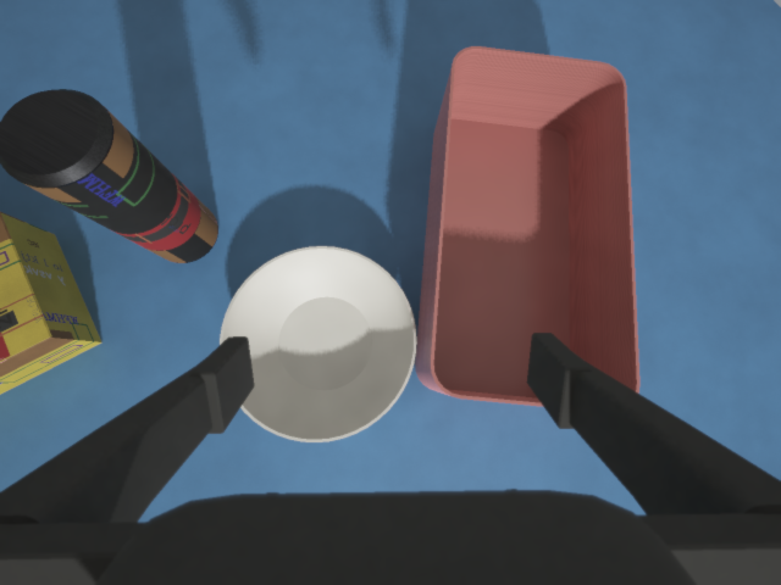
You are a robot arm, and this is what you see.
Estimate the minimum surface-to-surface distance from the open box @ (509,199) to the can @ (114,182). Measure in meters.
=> Approximately 0.171 m.
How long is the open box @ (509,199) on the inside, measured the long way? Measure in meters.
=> Approximately 0.241 m.
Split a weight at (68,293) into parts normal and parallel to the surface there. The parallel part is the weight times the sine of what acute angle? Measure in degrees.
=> Approximately 90°.
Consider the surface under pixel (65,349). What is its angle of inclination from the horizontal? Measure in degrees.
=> Approximately 90°.
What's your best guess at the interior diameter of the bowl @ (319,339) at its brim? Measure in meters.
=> Approximately 0.132 m.
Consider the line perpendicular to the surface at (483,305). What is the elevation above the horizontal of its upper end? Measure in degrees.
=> Approximately 90°.
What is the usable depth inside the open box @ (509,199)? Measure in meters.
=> Approximately 0.075 m.
